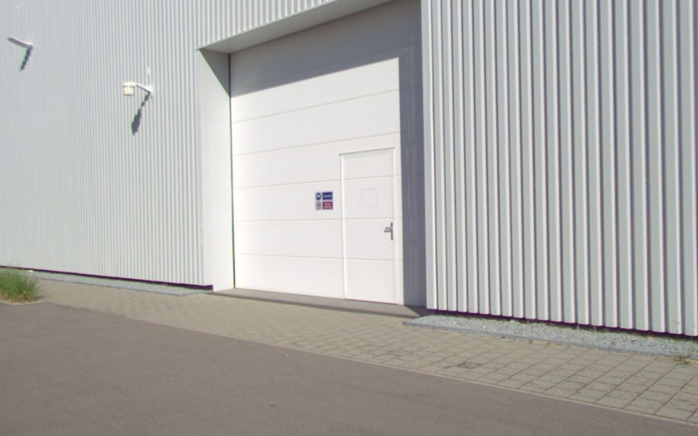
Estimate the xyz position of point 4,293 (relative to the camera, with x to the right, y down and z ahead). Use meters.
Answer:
(-6.13, 1.30, 10.96)

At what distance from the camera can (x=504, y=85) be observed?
6.99m

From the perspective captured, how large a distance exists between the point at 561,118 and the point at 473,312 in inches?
94.6

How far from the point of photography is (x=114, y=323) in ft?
28.4

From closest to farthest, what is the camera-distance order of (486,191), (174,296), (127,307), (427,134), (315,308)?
(486,191) → (427,134) → (315,308) → (127,307) → (174,296)

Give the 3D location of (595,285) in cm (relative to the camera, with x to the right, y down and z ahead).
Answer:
(258, 69, 635)

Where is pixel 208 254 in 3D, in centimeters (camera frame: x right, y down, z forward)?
(-257, 65, 1122)

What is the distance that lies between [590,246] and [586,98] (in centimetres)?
152

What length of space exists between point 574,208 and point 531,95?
132cm

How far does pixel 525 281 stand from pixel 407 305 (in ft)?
7.59

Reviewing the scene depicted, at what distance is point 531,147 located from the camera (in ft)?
22.1

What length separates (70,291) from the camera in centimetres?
1259

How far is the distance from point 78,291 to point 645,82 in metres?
11.0

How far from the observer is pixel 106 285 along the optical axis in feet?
43.6

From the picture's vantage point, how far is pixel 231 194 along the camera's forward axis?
1157 cm

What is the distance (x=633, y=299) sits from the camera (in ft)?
19.8

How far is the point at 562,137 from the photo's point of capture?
6.55 meters

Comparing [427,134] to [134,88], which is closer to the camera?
[427,134]

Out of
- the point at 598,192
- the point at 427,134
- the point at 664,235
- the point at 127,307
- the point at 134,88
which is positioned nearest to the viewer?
the point at 664,235

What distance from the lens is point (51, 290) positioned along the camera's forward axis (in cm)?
1312

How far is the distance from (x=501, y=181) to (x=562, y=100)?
3.58ft

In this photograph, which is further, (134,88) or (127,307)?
(134,88)

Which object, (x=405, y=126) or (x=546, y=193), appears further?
(x=405, y=126)
